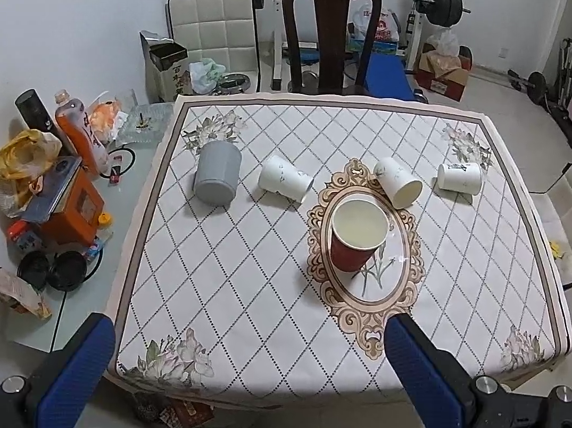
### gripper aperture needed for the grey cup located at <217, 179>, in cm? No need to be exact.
Looks like 8cm.

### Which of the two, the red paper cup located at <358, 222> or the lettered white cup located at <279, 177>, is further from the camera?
The lettered white cup.

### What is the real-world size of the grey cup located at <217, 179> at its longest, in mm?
Probably 125mm.

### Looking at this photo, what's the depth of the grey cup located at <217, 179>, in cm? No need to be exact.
About 57cm.

